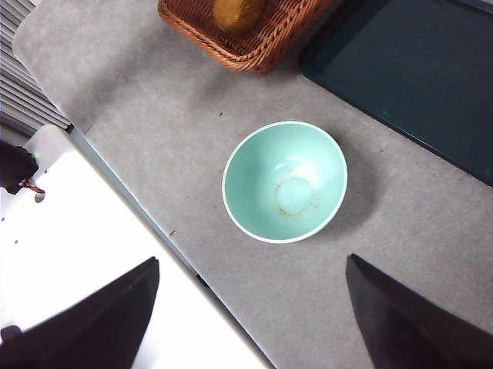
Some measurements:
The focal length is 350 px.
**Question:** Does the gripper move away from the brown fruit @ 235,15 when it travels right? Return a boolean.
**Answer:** True

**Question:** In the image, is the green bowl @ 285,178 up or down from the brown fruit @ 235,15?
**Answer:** Down

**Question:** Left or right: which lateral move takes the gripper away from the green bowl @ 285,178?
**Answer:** Left

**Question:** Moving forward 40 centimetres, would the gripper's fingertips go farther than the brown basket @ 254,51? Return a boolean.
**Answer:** True

